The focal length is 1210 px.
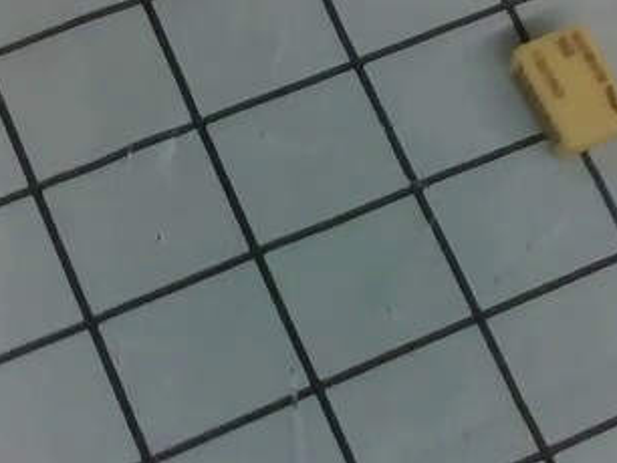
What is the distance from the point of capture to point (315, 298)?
343mm

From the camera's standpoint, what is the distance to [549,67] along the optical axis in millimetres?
362

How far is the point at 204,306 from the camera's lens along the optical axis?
0.340 m

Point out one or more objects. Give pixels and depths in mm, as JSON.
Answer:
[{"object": "eraser", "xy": [573, 89], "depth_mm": 361}]

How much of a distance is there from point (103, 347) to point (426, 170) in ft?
0.347

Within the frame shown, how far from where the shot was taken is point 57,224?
0.344 meters

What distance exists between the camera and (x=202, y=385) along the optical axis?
33.4 cm

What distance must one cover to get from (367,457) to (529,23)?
0.140 meters

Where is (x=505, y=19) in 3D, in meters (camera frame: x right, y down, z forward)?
(0.059, -0.064, 0.370)

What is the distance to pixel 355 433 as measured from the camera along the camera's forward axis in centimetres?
33.3

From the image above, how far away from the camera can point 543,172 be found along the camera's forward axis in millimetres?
357

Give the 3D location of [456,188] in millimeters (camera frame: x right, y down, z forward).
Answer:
(43, -13, 354)

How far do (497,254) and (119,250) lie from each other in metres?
0.108

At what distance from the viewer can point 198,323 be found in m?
0.339

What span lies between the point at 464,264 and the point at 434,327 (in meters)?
0.021
